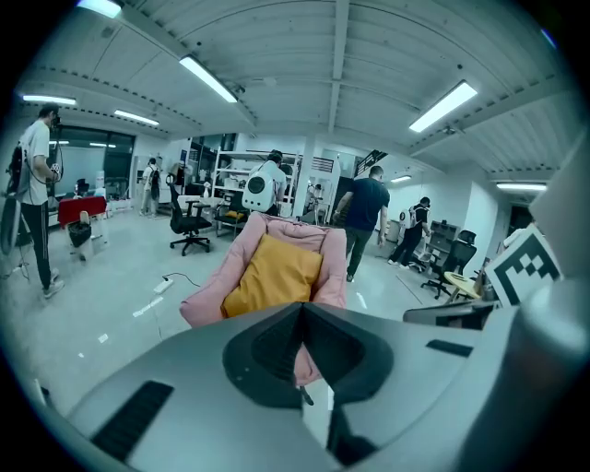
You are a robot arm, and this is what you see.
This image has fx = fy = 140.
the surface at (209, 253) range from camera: 1.91 meters.
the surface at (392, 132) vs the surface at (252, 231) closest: The surface at (252, 231).
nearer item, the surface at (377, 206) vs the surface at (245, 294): The surface at (245, 294).
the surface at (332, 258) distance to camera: 0.74 meters.
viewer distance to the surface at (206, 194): 2.43 meters.
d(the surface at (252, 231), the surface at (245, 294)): 0.38 meters.
